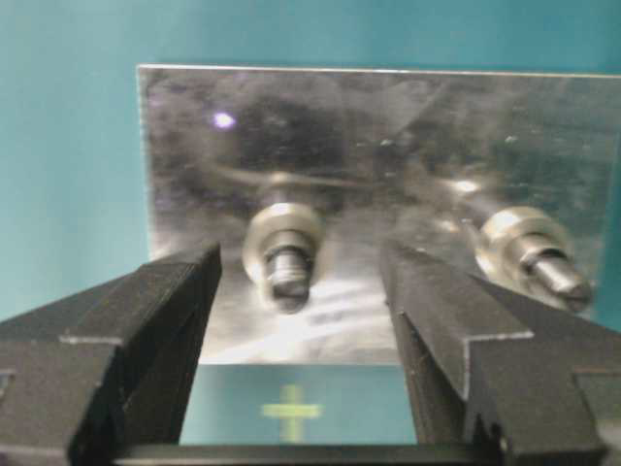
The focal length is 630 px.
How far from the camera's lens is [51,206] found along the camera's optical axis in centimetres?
22.0

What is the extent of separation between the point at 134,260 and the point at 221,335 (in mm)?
45

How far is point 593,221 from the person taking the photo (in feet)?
0.668

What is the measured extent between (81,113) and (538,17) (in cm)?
15.4

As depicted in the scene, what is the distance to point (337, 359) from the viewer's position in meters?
0.217

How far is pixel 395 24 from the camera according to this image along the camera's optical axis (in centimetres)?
20.6

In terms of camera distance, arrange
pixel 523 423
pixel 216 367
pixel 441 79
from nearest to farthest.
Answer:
pixel 523 423, pixel 441 79, pixel 216 367

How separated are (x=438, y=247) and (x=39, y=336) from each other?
0.140 meters

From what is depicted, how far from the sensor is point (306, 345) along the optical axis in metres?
0.215

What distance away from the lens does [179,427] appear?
0.407ft

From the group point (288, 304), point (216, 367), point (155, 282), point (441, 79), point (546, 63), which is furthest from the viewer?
point (216, 367)

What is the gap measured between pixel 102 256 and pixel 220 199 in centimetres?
5.9

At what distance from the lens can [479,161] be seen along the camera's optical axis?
7.72 inches

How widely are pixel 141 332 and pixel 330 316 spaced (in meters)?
0.118

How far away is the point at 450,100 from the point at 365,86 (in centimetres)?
2.6

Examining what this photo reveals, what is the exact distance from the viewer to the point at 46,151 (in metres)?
0.213

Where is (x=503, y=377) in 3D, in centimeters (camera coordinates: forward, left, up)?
(8.0, -2.5, -1.7)

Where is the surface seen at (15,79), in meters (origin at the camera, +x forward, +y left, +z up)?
(0.205, 0.095, 0.053)

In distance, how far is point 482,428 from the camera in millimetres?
87

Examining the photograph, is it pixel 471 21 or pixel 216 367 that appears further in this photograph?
pixel 216 367

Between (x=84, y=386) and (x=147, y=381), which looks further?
(x=147, y=381)

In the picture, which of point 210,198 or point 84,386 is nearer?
point 84,386

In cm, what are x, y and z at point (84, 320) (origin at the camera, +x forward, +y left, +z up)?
(9.7, 3.4, -1.2)
